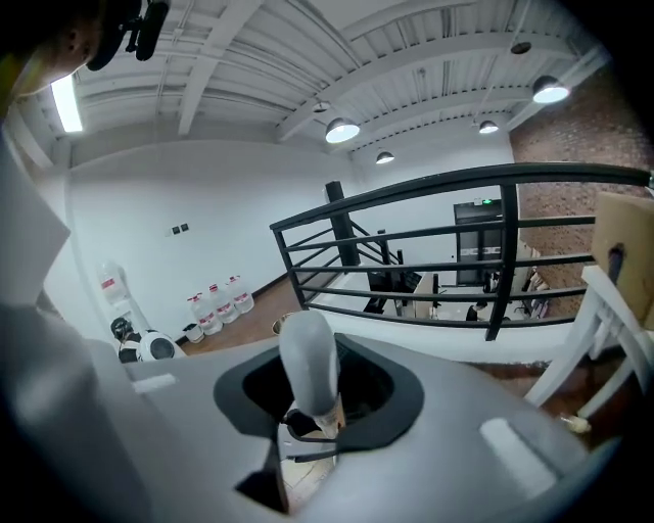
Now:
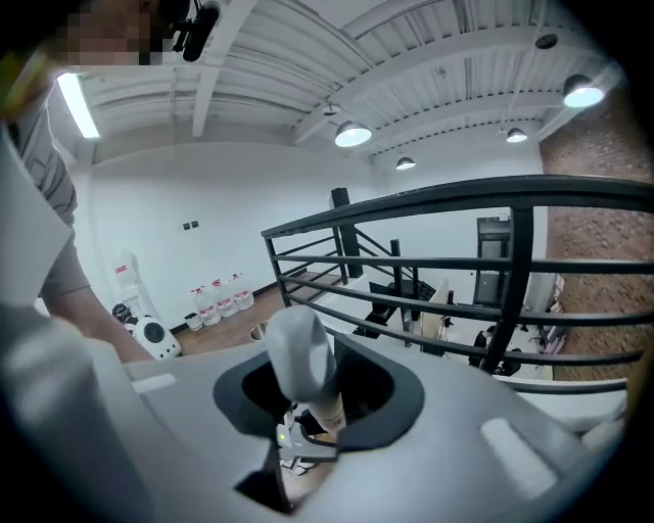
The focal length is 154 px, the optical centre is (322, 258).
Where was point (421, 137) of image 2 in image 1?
[398, 132]
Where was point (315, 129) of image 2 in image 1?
[300, 126]
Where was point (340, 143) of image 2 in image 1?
[330, 139]
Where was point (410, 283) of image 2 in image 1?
[397, 270]
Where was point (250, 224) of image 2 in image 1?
[242, 223]
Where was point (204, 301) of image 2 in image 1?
[203, 309]
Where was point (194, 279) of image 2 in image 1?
[189, 286]
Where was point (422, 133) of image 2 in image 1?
[399, 128]
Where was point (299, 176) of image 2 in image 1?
[286, 173]
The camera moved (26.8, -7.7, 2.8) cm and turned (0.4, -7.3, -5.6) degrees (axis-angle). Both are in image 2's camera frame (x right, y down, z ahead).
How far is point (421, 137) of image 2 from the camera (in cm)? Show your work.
In image 1: (398, 132)
Lens distortion: too large to triangulate
Depth ≈ 363.5 cm
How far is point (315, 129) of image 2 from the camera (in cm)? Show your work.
In image 1: (300, 126)
Lens distortion: too large to triangulate
Depth ≈ 236.9 cm
